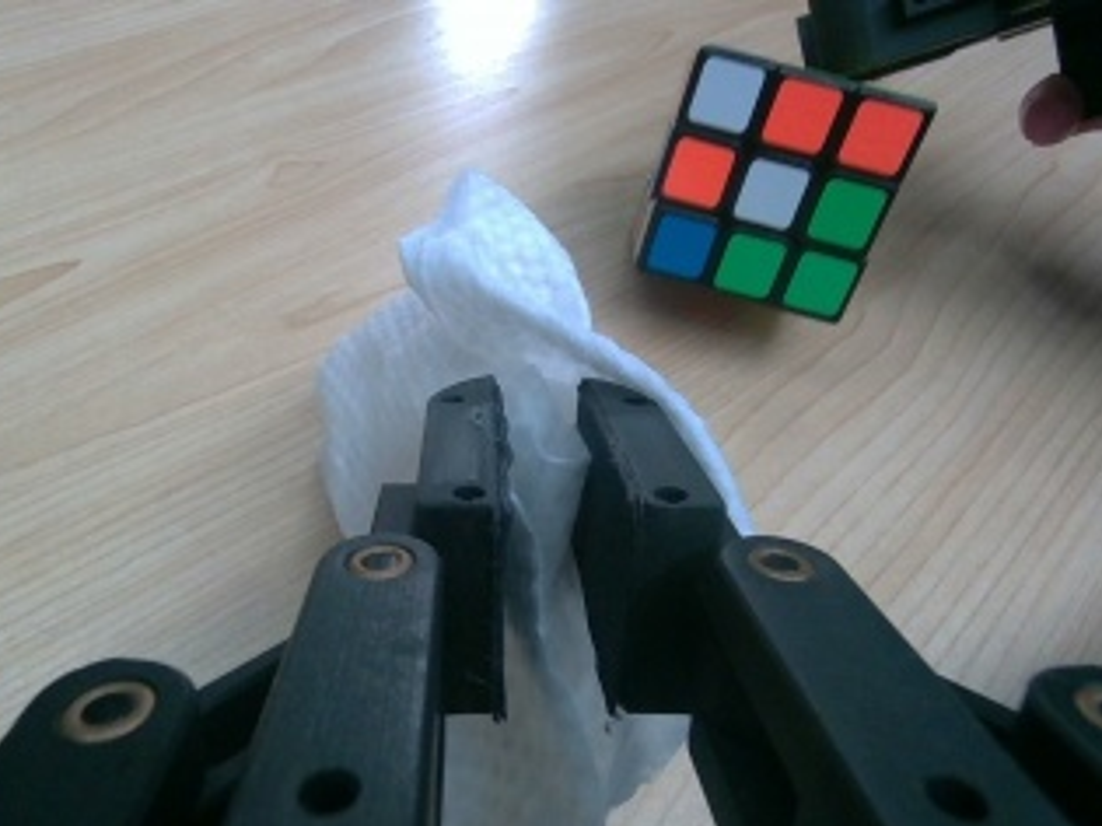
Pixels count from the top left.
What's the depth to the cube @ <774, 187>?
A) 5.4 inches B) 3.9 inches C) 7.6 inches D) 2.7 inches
C

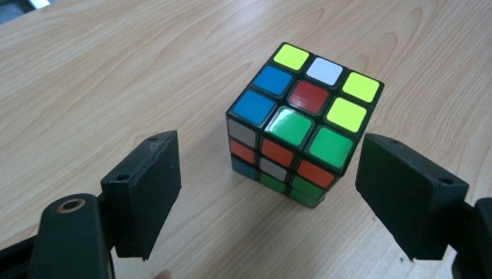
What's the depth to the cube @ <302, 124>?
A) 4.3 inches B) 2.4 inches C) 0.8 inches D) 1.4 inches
A

